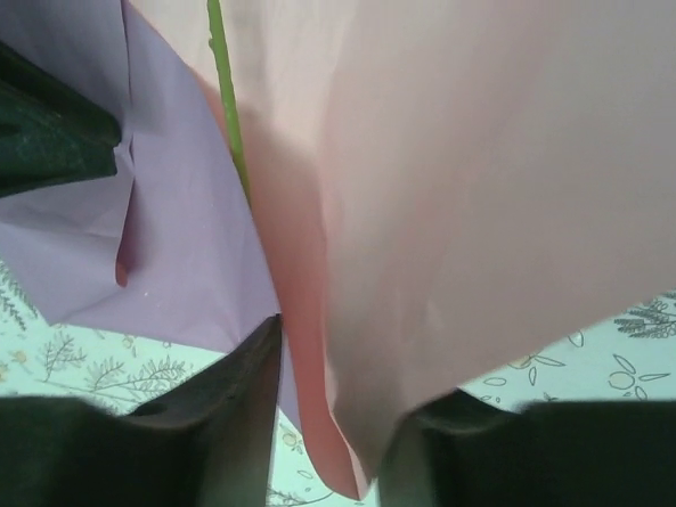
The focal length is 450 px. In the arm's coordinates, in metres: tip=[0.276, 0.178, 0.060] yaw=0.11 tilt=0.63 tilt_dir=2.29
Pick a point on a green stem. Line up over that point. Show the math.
Green stem: at (217, 42)
Going straight down, the gripper lands at: (363, 282)
Error right in the image ≈ -0.061 m
Error up in the image ≈ 0.092 m
Image right, in the arm's axes = (cos(yaw), sin(yaw)) = (cos(0.11), sin(0.11)) = (0.994, 0.110)
Image up, in the arm's axes = (-sin(yaw), cos(yaw)) = (-0.110, 0.994)
Move = error right × image right + error up × image up = -0.061 × (0.994, 0.110) + 0.092 × (-0.110, 0.994) = (-0.071, 0.085) m
Goal = tip + move = (0.276, 0.178) + (-0.071, 0.085) = (0.205, 0.263) m
Distance to move = √((-0.071)² + 0.085²) = 0.111 m
Lined up before moving (within 0.02 m)? 0.111 ≥ 0.02, so no
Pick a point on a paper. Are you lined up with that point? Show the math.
Paper: at (470, 164)
Going straight down, the gripper lands at: (363, 282)
Error right in the image ≈ 0.037 m
Error up in the image ≈ 0.050 m
Image right, in the arm's axes = (cos(yaw), sin(yaw)) = (cos(0.11), sin(0.11)) = (0.994, 0.110)
Image up, in the arm's axes = (-sin(yaw), cos(yaw)) = (-0.110, 0.994)
Move = error right × image right + error up × image up = 0.037 × (0.994, 0.110) + 0.050 × (-0.110, 0.994) = (0.031, 0.054) m
Goal = tip + move = (0.276, 0.178) + (0.031, 0.054) = (0.307, 0.232) m
Distance to move = √(0.031² + 0.054²) = 0.062 m
Lined up (within 0.02 m)? 0.062 ≥ 0.02, so no
